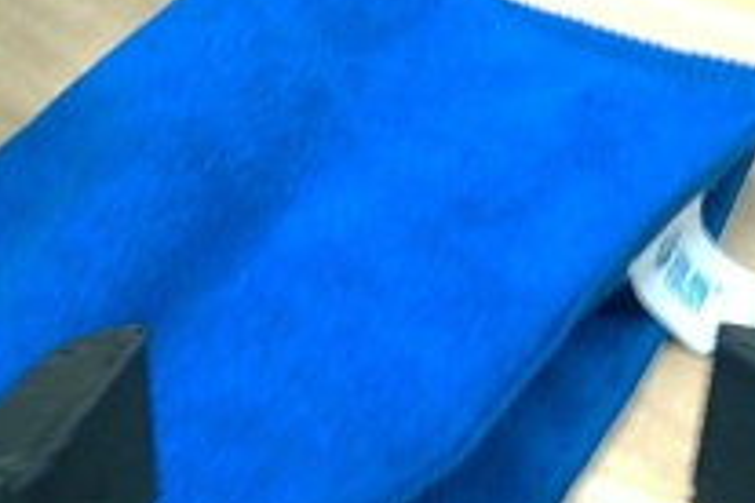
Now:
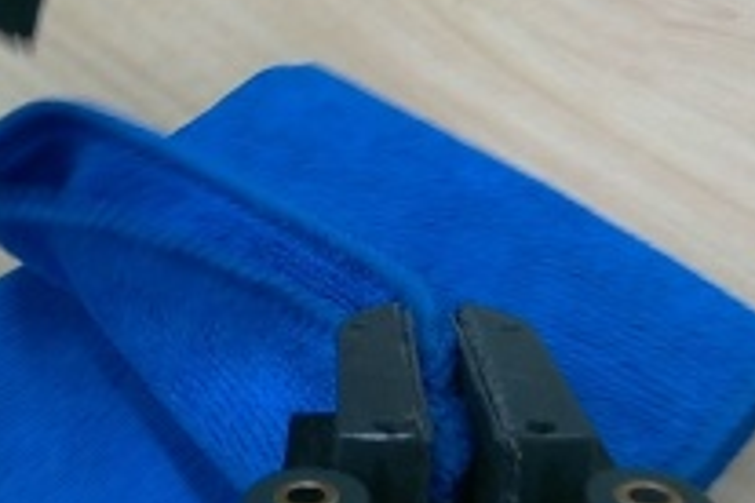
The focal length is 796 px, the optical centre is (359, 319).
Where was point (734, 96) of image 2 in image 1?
out of view
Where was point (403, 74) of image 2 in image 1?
hidden
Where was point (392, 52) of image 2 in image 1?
out of view
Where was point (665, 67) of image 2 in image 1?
out of view
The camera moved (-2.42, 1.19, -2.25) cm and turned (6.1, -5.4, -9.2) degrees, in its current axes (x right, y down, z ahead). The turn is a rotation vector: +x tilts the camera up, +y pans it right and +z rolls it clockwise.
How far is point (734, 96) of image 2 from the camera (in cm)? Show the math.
Same point in image 1: out of view, so can't triangulate
Depth by eye ~ 23.3 cm
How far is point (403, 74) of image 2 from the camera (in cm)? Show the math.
Same point in image 1: hidden, so can't triangulate
Depth by eye ~ 25.3 cm
